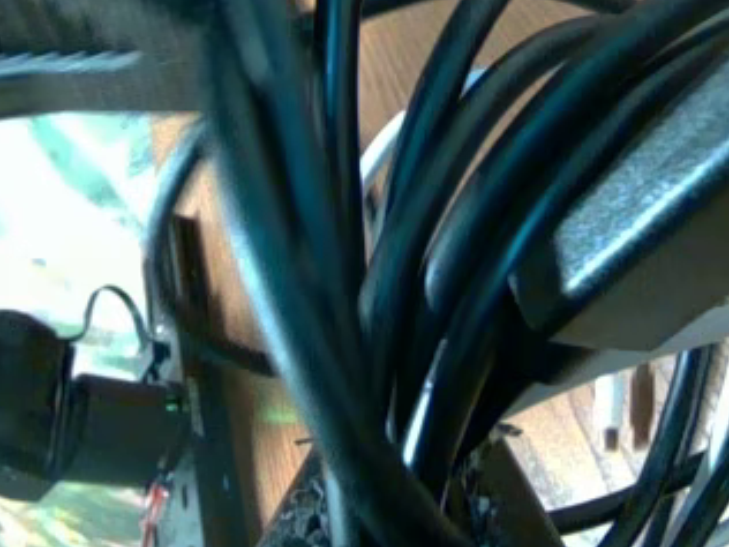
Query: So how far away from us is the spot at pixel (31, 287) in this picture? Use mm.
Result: 1071
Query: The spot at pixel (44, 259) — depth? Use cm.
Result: 104.7
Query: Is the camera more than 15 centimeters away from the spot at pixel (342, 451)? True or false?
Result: false
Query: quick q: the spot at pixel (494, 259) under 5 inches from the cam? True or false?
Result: true
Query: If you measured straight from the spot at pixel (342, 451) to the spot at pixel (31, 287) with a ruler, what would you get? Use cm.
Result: 110.5
